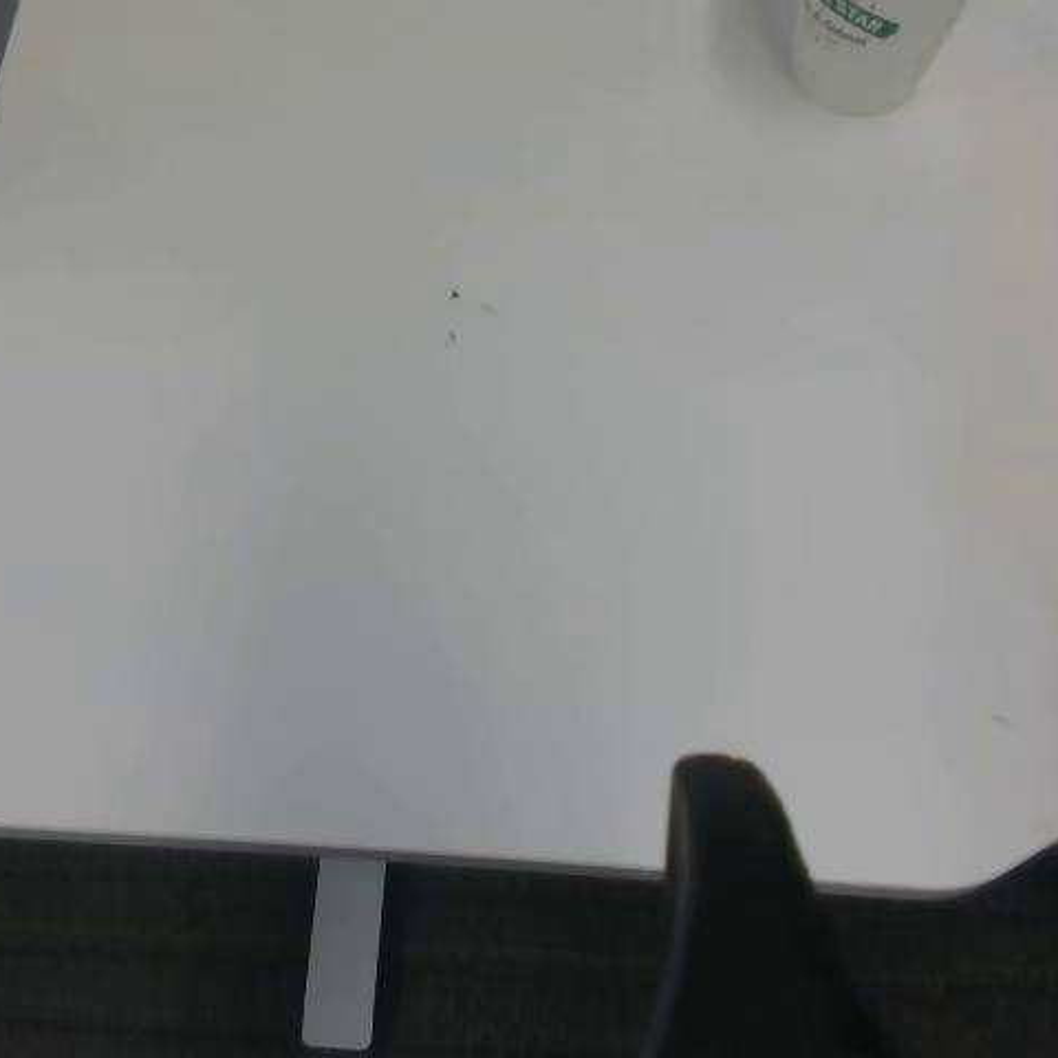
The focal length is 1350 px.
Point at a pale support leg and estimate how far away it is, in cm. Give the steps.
Pixel: (342, 975)
Endpoints: (311, 951), (377, 957)
Apparent size = sqrt((377 - 311)^2 + (957 - 951)^2) = 66 px
Physical size: about 6.5 cm
Depth = focal length * physical size / apparent size = 1350 * 6.5 / 66 = 133.0 cm
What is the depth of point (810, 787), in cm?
47.9
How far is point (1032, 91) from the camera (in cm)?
61.5
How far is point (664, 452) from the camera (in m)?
0.540
